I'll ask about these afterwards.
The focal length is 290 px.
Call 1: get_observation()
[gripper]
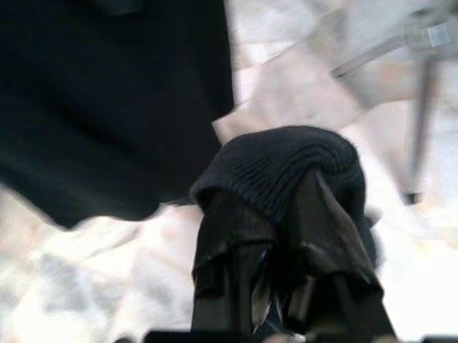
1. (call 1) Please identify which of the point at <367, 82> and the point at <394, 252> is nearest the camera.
The point at <394, 252>.
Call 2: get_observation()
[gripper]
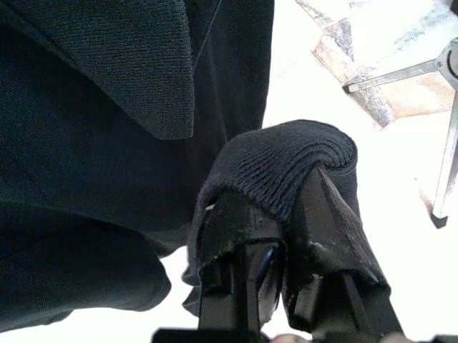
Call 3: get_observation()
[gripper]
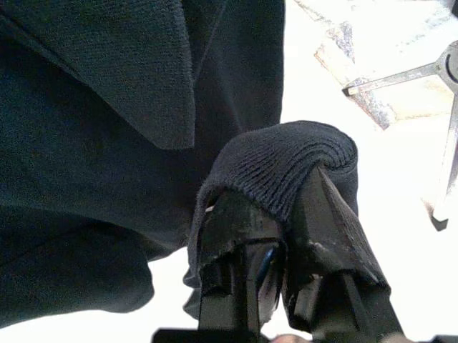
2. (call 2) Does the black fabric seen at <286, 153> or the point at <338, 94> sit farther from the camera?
The point at <338, 94>.
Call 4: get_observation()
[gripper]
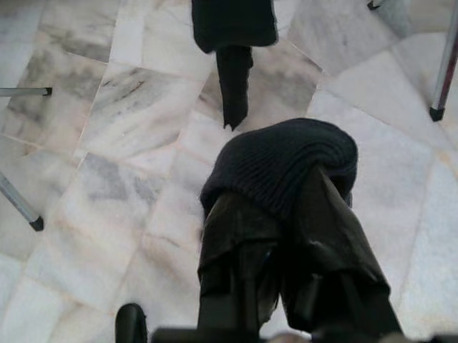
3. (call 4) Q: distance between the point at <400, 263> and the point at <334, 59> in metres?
Approximately 0.555m.
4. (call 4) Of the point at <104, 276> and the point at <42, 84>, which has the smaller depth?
The point at <104, 276>.
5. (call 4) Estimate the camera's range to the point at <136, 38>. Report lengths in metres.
Approximately 0.969m.
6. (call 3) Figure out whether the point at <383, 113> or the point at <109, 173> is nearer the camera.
The point at <109, 173>.
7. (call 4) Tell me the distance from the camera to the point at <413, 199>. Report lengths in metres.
Approximately 0.682m.
